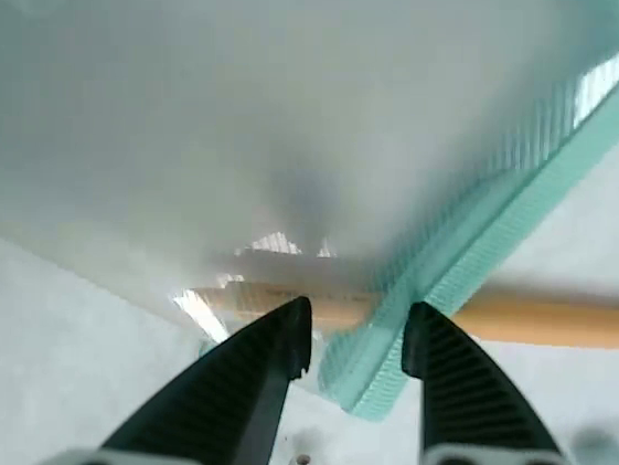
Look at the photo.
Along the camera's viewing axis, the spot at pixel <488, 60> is 11 centimeters out.
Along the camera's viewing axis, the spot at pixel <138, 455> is 8 centimeters out.
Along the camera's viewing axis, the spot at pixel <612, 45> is 11 centimeters out.
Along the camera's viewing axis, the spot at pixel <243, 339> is 11 centimeters out.
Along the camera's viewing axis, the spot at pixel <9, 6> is 11 centimeters out.
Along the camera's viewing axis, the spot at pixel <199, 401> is 9 centimeters out.
